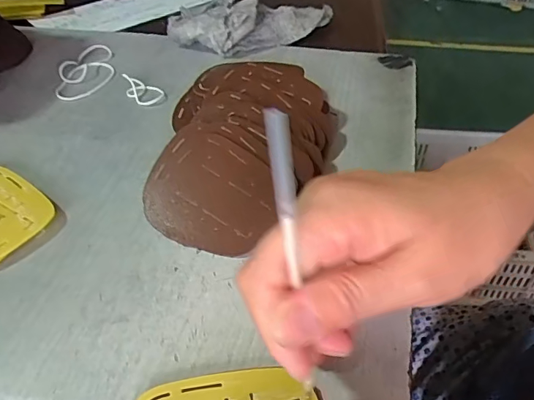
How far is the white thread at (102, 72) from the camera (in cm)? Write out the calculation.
Edges: (55, 90), (166, 97)
Actual size ≈ 9.6 cm
Size in the image = sqrt((166 - 55)^2 + (97 - 90)^2) = 111 px
Focal length ≈ 460 px
Depth = focal length * actual size / size in the image = 460 * 9.6 / 111 = 39.8 cm
